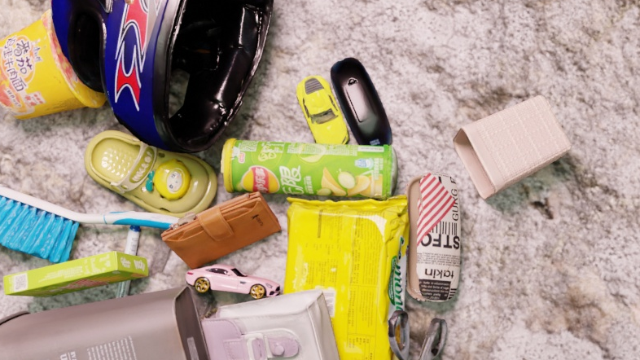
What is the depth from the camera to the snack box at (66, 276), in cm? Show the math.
Edge pixels: (3, 290), (147, 260)
Physical span across the view ~ 18.5 cm
Span in pixels = sqrt((147 - 3)**2 + (290 - 260)**2) = 147 px
Focal length ~ 750 px
Depth = focal length * physical span / span in pixels = 750 * 18.5 / 147 = 94.4 cm
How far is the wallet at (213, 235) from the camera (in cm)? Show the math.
Edge pixels: (173, 251), (270, 207)
Physical span across the view ~ 13.3 cm
Span in pixels = sqrt((270 - 173)**2 + (251 - 207)**2) = 107 px
Depth = focal length * physical span / span in pixels = 750 * 13.3 / 107 = 93.2 cm
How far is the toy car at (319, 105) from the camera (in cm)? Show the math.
Edge pixels: (308, 76), (338, 144)
Physical span across the view ~ 9.9 cm
Span in pixels = sqrt((338 - 308)**2 + (144 - 76)**2) = 74 px
Depth = focal length * physical span / span in pixels = 750 * 9.9 / 74 = 100.3 cm
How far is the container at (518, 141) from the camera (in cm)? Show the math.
Edge pixels: (465, 167), (556, 118)
Physical span across the view ~ 12.9 cm
Span in pixels = sqrt((556 - 465)**2 + (167 - 118)**2) = 103 px
Depth = focal length * physical span / span in pixels = 750 * 12.9 / 103 = 93.9 cm
